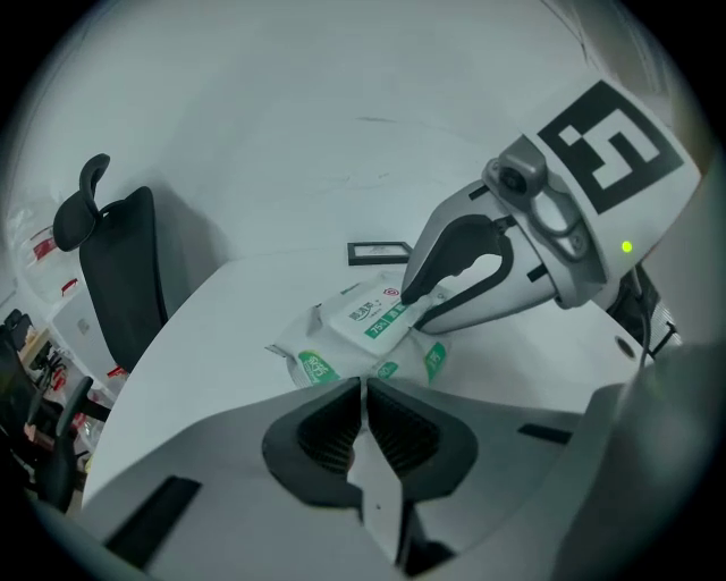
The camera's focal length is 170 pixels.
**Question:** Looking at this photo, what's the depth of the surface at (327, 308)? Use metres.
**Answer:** Approx. 0.171 metres

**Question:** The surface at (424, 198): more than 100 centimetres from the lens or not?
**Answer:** No

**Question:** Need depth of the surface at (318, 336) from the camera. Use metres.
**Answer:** Approx. 0.140 metres

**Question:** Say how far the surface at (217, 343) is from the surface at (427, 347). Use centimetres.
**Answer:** Approx. 24.9 centimetres

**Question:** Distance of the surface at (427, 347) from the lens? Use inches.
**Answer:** Approx. 5.4 inches

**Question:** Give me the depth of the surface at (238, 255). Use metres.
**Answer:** Approx. 0.424 metres

